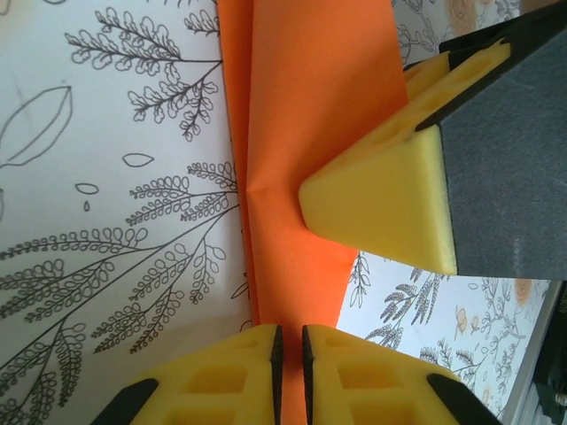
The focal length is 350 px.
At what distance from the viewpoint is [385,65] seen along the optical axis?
0.087 meters

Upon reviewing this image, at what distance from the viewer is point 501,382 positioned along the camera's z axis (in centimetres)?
23.8

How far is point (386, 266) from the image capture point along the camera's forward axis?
0.149 metres

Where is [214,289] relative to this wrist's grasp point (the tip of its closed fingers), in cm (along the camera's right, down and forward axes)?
(-2.2, -1.3, 0.3)

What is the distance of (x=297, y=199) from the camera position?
3.68 inches

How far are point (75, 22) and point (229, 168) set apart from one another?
4.8cm

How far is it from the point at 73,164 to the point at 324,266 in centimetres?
6.7

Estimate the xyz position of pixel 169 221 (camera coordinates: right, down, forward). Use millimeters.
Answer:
(-30, 2, 89)

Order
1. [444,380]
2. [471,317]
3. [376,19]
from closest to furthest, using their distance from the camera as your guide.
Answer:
[444,380] → [376,19] → [471,317]

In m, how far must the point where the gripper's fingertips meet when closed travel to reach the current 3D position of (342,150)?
0.054

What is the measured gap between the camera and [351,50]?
8.2 cm

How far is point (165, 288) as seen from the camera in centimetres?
8.8

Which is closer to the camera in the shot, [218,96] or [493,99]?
[493,99]

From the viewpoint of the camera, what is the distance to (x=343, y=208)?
8.8 cm

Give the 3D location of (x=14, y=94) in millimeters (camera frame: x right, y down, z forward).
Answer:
(-54, -24, 68)

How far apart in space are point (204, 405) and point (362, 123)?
74 millimetres

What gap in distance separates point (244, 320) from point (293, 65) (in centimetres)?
7.2

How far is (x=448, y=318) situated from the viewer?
0.613 ft

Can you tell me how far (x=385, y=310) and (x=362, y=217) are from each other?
8.0 cm

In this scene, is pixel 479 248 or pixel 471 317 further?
pixel 471 317

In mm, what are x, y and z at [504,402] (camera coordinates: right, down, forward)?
(155, 134, 242)

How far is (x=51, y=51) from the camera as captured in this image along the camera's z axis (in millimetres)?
72

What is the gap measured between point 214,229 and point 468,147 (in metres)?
0.066

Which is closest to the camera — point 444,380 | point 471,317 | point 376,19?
point 444,380

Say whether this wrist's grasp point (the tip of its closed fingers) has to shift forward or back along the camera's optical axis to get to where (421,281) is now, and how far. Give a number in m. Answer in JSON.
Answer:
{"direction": "forward", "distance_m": 0.074}

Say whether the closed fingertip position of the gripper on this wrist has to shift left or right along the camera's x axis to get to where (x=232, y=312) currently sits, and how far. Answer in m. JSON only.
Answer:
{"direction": "left", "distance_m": 0.018}

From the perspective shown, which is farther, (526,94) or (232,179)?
(232,179)
